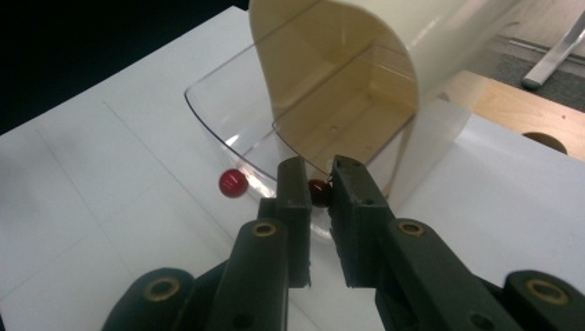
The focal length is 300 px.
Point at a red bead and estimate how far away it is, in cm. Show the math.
Pixel: (232, 179)
Edges: (223, 194), (242, 174)
Size in the image = sqrt((242 - 223)^2 + (194 - 174)^2) = 28 px
Real size ≈ 1.6 cm
Distance = focal length * real size / size in the image = 300 * 1.6 / 28 = 17.1 cm
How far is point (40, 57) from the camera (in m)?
0.461
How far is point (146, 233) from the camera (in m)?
0.315
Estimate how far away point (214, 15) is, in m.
0.596
